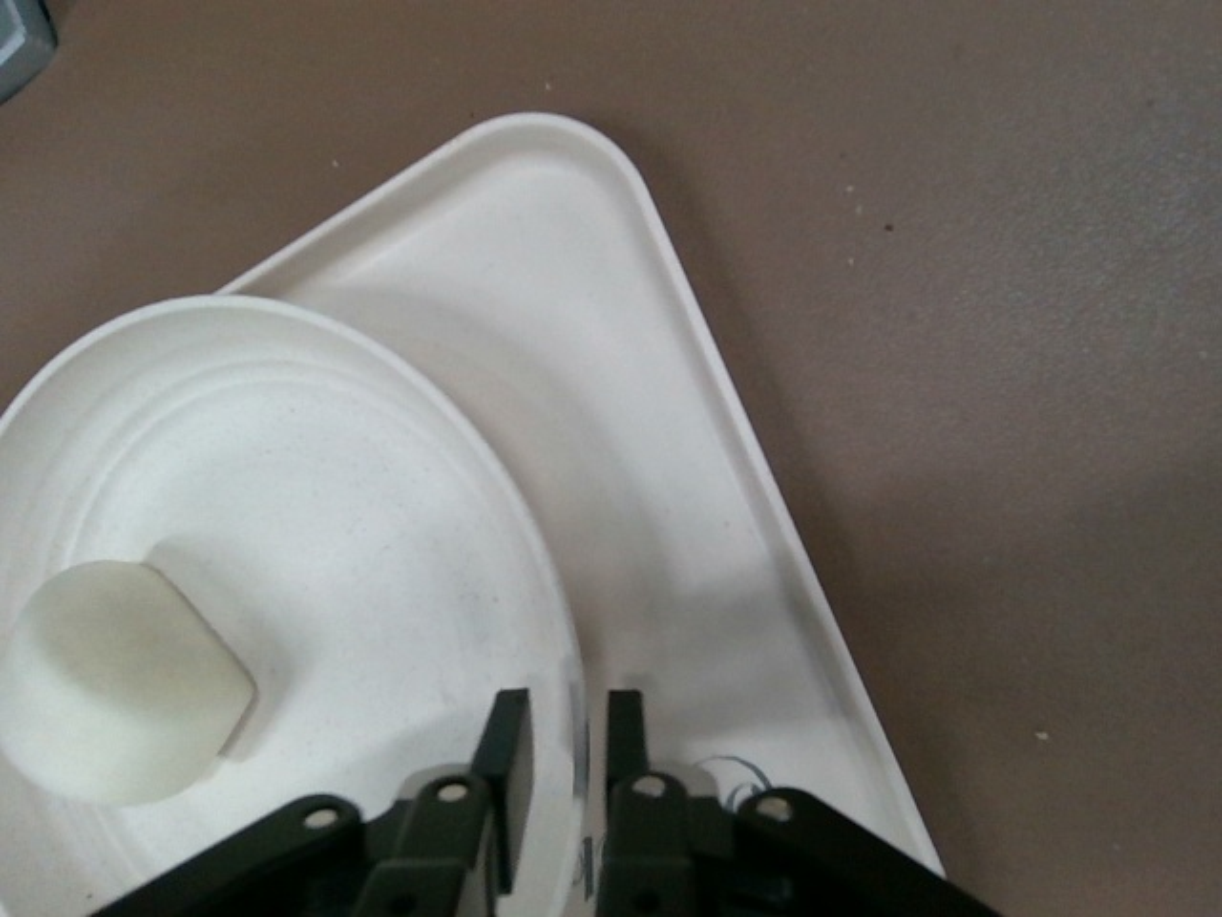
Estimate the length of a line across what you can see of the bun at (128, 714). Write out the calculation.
Real size ≈ 6.0 cm
Endpoints: (29, 601), (190, 784)
Size in the image = √((190 - 29)² + (784 - 601)²) = 244 px
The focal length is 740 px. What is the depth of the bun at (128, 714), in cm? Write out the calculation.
Depth = focal length · real size / size in the image = 740 · 6.0 / 244 = 18.2 cm
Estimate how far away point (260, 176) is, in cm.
20.8
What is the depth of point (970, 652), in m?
0.155
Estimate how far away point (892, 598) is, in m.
0.159
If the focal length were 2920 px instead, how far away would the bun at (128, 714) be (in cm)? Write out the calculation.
Depth = focal length · real size / size in the image = 2920 · 6.0 / 244 = 71.8 cm
